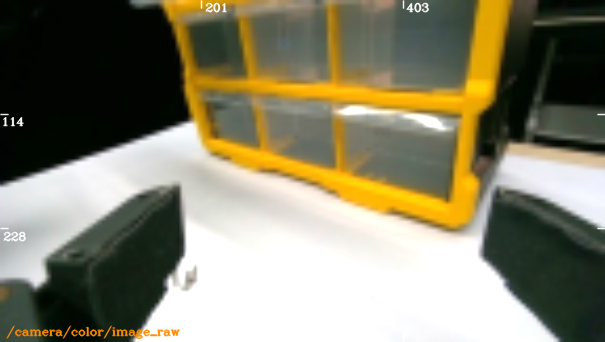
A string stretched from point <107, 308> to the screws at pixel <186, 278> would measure 0.22 meters.
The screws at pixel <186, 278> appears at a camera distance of 0.26 meters.
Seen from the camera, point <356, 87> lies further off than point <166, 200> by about 0.20 meters.
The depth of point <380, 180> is 0.31 meters.
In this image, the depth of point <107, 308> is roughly 0.06 meters.
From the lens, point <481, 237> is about 0.26 meters away.
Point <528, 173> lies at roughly 0.34 meters from the camera.
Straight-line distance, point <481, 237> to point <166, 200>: 0.26 meters.
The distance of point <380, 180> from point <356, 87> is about 0.09 meters.
